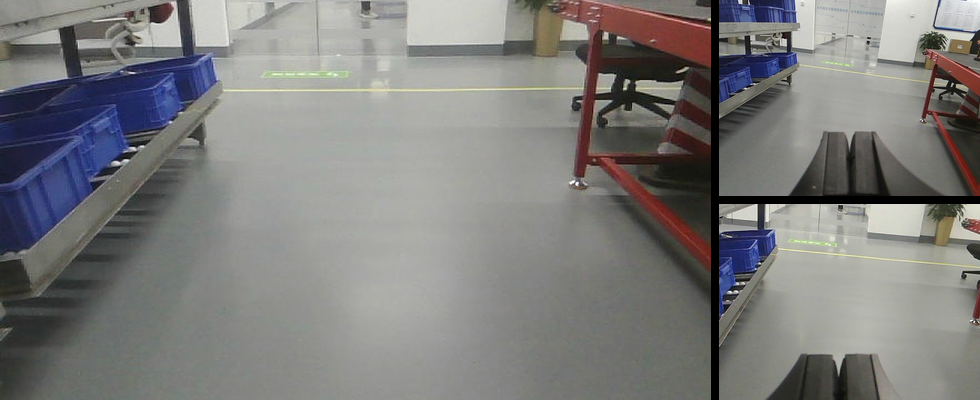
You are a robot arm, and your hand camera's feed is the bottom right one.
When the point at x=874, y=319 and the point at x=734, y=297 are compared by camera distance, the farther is the point at x=874, y=319.
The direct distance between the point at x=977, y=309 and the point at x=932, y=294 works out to 62 centimetres.
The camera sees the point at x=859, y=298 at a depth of 275 centimetres.
